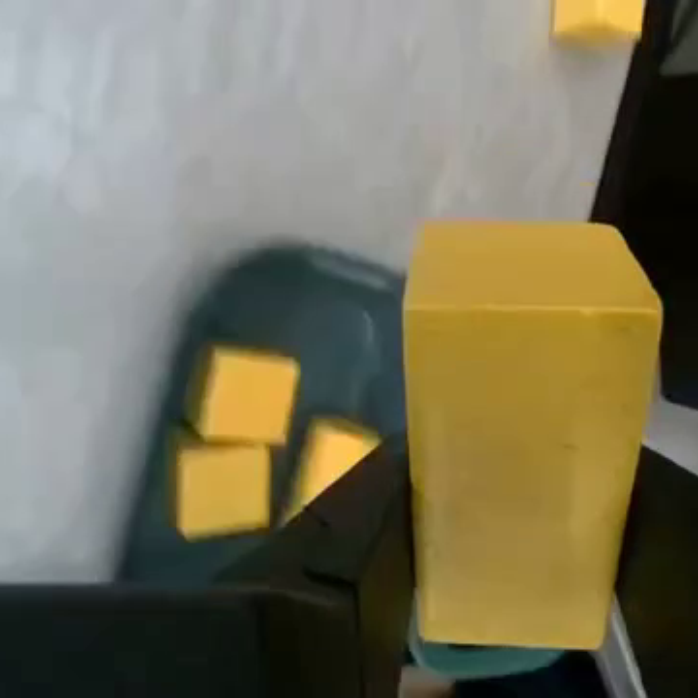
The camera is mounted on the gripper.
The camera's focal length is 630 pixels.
Measure longest side of the yellow block near <528, 431>. Use a full sentence.
Answer: The true length of the yellow block near <528, 431>, not its pixel size, is 6.6 cm.
Does the yellow block near <528, 431> measure wider than 2 cm across?
Answer: yes
